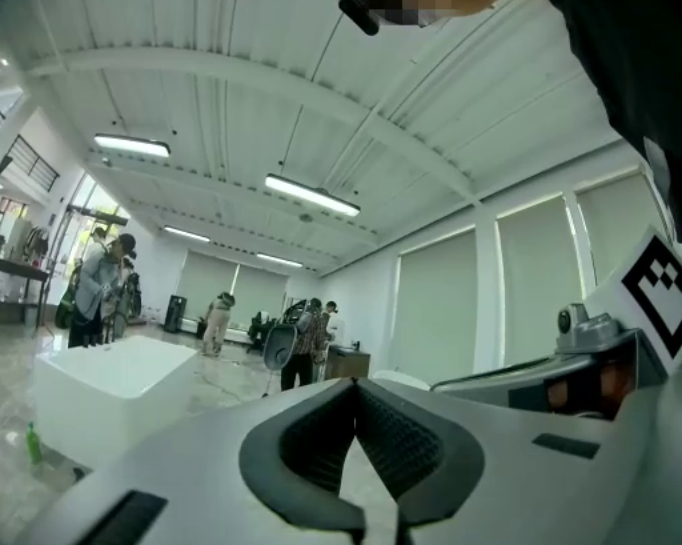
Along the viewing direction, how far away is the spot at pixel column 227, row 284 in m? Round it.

approximately 4.7 m

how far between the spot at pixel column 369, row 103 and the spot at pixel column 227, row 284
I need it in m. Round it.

approximately 4.8 m

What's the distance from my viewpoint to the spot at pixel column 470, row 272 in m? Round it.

approximately 2.2 m

